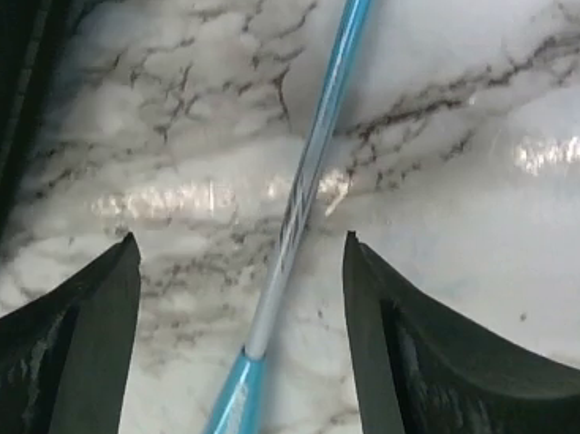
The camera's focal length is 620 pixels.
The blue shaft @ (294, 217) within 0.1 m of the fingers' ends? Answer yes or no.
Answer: Yes
